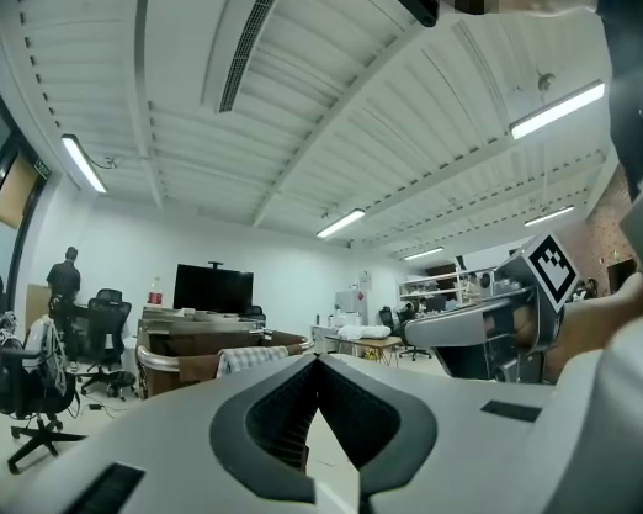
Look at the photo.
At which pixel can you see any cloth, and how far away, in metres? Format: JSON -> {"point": [250, 359], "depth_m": 0.33}
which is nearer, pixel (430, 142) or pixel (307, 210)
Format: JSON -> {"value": "pixel (430, 142)"}
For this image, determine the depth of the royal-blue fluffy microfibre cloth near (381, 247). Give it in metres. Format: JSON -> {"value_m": null}
